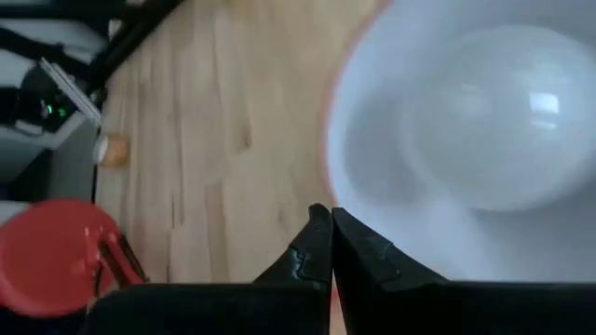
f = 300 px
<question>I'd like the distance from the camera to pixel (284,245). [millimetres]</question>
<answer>roughly 292 mm</answer>
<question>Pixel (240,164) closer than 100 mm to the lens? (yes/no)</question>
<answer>no</answer>
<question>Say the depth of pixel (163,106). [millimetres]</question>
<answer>roughly 488 mm</answer>
